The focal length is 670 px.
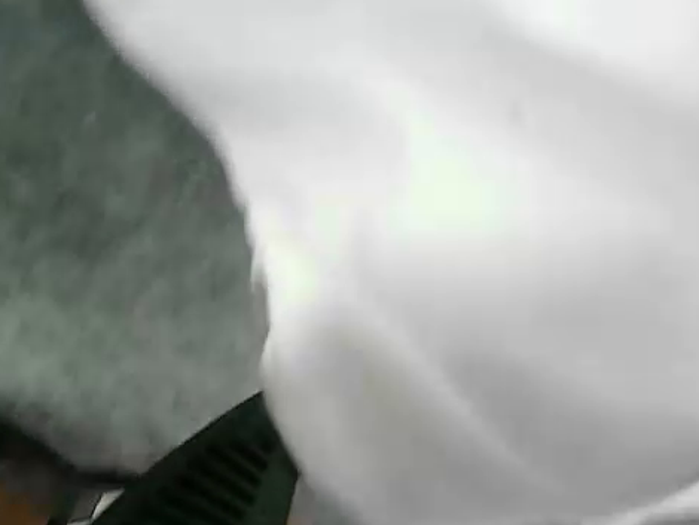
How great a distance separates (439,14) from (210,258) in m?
0.073

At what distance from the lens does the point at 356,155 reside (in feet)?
0.384

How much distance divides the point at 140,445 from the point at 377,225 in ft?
0.414

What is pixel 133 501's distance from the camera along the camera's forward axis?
92 mm

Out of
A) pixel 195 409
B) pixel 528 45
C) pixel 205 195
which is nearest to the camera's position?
pixel 528 45

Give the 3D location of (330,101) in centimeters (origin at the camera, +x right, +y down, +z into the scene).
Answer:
(-0.3, -2.8, 11.6)

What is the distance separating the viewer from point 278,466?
0.109 meters

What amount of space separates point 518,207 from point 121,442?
0.150 meters

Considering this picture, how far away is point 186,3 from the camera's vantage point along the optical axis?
108 millimetres

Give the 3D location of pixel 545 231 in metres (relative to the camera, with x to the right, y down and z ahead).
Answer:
(0.035, -0.006, 0.117)

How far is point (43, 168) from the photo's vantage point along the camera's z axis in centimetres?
13.6

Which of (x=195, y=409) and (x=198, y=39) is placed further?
(x=195, y=409)

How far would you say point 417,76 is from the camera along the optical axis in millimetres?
107

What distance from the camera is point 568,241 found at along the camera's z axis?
0.118m

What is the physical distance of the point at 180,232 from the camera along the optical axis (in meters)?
0.142

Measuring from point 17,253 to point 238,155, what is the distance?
0.209ft

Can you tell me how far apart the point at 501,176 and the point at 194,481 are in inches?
2.72

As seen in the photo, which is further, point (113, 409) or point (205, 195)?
point (113, 409)

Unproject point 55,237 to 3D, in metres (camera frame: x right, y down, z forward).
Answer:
(-0.064, -0.005, 0.149)

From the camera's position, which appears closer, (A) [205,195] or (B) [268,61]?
(B) [268,61]

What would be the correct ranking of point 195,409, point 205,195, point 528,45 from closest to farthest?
point 528,45
point 205,195
point 195,409

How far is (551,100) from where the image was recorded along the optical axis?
105 mm

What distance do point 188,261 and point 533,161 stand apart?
7.7 cm
